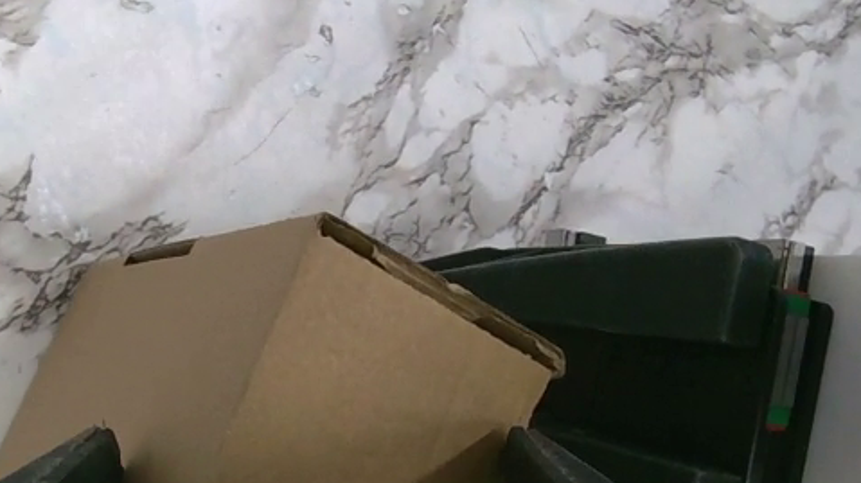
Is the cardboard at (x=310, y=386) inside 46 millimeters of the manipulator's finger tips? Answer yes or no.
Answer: yes
